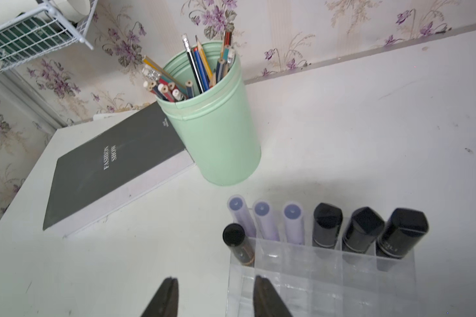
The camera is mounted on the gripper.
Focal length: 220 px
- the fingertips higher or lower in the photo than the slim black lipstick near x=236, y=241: lower
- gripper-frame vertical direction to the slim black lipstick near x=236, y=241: down
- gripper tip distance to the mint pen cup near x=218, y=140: 7.3 inches
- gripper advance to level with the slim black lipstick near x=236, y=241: 3.0 inches
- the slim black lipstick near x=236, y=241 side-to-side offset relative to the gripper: right by 0.8 inches
